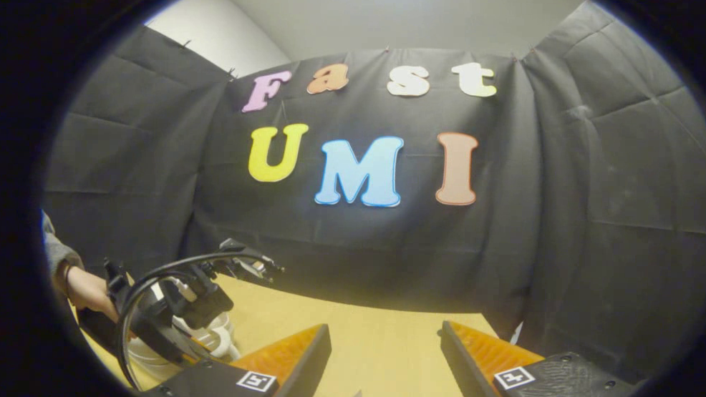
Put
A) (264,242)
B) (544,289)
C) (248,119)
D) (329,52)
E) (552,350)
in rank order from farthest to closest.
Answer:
1. (329,52)
2. (248,119)
3. (264,242)
4. (544,289)
5. (552,350)

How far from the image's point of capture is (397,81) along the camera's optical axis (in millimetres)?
928

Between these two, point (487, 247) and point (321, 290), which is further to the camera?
point (321, 290)

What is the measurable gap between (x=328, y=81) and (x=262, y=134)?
442 mm

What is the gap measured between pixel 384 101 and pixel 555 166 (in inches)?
29.43

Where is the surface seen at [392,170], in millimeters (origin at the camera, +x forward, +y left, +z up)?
(839, -142, 119)

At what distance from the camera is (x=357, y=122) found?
36.47 inches

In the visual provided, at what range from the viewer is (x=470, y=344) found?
0.294 feet

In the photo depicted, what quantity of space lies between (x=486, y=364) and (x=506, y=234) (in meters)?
0.752

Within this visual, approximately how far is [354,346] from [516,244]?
0.644 m

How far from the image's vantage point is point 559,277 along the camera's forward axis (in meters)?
0.440

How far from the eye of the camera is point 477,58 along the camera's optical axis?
0.850 meters

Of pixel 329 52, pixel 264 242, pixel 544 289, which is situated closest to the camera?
pixel 544 289

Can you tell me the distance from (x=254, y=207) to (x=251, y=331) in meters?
0.657

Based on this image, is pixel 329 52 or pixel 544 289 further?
pixel 329 52

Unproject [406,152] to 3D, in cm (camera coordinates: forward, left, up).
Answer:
(83.8, -19.7, 20.3)

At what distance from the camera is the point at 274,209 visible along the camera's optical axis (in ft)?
3.120

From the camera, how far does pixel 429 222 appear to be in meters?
0.764

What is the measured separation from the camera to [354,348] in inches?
16.64

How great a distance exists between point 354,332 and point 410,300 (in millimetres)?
319

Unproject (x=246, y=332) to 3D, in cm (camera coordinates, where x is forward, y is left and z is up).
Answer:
(43.7, 28.6, -36.6)

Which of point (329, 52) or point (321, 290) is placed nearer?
point (321, 290)

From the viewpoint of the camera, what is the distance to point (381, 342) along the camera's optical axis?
0.450 meters
